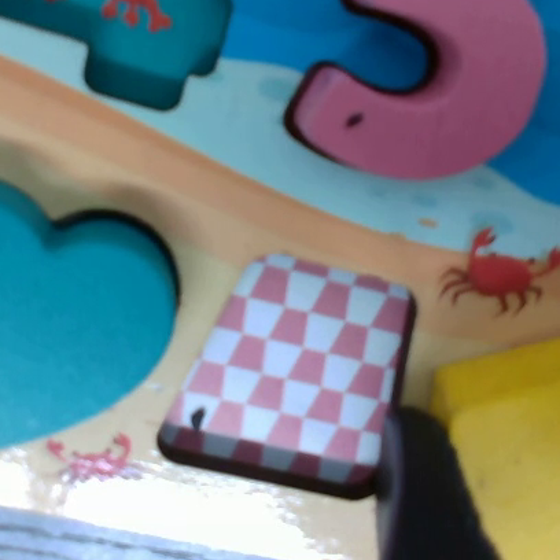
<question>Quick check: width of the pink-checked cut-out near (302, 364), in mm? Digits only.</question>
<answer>28</answer>
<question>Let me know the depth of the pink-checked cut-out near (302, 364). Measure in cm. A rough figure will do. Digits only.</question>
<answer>11</answer>
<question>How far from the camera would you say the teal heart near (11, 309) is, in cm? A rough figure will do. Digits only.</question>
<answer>9</answer>
